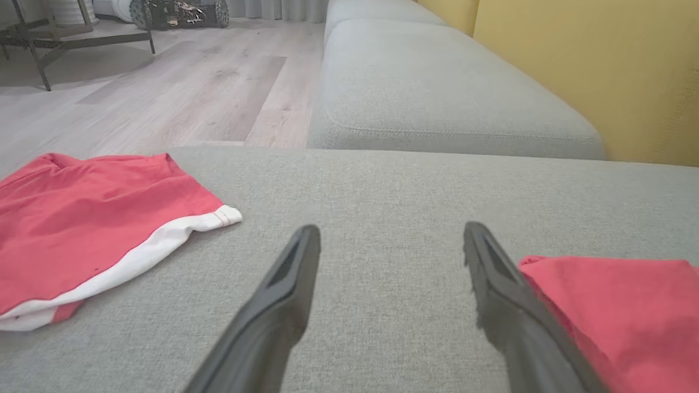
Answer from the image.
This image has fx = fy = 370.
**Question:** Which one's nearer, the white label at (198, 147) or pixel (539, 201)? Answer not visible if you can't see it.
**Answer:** not visible

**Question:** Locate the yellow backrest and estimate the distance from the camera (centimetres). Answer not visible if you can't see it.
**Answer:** (659, 45), 58 cm

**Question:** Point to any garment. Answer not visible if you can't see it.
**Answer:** (659, 337)

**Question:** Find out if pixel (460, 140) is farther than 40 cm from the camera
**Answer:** Yes.

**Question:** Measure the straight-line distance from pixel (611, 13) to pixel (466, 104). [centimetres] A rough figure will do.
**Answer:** 39

